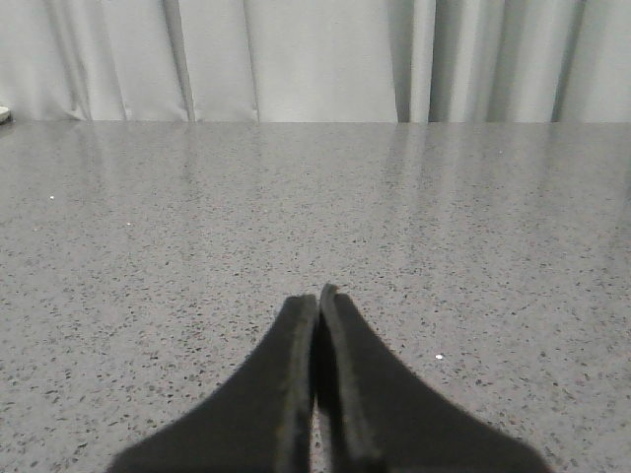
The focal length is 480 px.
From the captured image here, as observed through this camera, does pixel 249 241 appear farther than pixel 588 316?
Yes

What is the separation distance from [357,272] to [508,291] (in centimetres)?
8.9

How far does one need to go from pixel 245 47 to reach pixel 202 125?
11.7 centimetres

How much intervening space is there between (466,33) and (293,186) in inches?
14.62

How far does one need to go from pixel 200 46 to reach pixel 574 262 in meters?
0.51

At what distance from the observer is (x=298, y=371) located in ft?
0.27

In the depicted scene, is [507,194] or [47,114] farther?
[47,114]

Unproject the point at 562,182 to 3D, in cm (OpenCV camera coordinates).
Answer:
(22.9, -3.0, 45.3)

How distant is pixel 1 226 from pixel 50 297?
0.13 metres

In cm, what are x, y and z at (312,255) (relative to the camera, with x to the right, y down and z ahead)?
(-0.3, 2.7, 32.2)

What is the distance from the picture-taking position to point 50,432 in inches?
7.50

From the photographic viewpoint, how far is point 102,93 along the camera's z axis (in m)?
0.66

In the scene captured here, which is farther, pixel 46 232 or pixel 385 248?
pixel 46 232

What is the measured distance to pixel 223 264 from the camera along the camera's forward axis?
311 mm

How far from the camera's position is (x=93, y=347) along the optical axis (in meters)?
0.24

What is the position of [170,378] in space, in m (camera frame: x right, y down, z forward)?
(-0.065, 0.074, 0.218)

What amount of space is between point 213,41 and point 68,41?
197 millimetres

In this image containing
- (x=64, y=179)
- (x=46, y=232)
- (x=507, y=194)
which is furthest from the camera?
(x=64, y=179)

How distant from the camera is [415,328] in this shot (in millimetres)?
251

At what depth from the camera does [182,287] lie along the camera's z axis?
0.940 feet

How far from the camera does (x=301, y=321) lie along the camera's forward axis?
4.12 inches

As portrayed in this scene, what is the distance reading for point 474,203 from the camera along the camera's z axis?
40.5cm

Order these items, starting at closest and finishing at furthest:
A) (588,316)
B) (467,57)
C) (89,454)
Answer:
(89,454) → (588,316) → (467,57)
